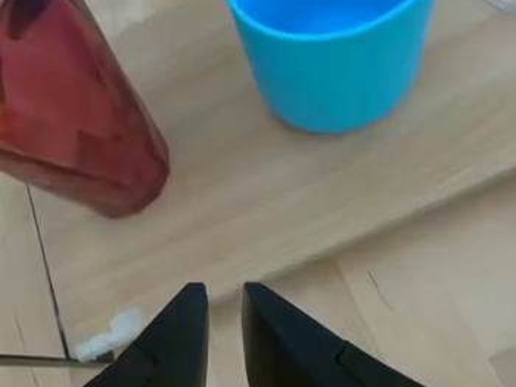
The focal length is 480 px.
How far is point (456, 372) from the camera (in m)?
0.248
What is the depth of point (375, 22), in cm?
17.5
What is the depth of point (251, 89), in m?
0.287
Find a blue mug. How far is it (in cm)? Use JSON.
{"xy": [330, 6], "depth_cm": 26.6}
